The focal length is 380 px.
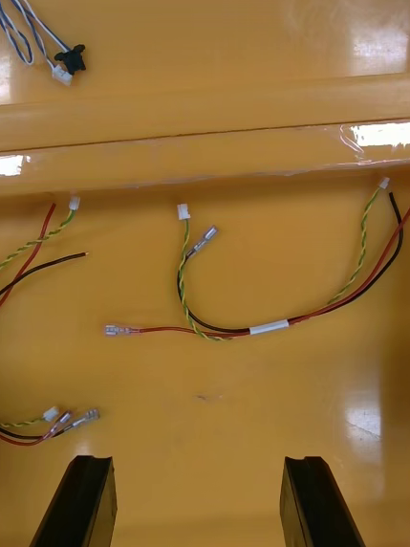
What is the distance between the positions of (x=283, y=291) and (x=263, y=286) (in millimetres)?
12

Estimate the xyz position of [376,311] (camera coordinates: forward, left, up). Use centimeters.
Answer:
(22.7, -10.3, -2.3)

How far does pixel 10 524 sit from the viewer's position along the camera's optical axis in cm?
25.0

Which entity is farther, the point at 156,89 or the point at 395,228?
the point at 395,228

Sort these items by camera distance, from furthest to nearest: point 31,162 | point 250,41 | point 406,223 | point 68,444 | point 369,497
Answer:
point 369,497 > point 68,444 > point 406,223 > point 250,41 > point 31,162

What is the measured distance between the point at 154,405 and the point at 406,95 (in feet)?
0.672

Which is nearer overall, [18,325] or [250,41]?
[250,41]

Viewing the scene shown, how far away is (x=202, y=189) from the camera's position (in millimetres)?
204

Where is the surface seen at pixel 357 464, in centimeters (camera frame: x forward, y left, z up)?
(25.4, -10.5, -13.1)

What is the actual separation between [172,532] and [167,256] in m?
0.199

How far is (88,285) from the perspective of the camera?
21.3 centimetres

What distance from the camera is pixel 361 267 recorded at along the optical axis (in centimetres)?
21.9

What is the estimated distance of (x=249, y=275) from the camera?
0.713ft

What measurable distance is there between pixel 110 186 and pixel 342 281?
0.477 ft

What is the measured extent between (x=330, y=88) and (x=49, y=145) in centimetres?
10.4

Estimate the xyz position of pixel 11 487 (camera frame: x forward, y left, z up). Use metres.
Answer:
(0.243, 0.129, -0.142)

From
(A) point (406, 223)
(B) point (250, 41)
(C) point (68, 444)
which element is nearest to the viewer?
(B) point (250, 41)

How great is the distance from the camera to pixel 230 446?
0.244 metres

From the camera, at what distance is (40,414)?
0.754 ft

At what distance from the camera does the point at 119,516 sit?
254 mm

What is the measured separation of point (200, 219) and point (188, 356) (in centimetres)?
8.2

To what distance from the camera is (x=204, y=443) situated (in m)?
0.243

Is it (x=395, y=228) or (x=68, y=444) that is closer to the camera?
(x=395, y=228)
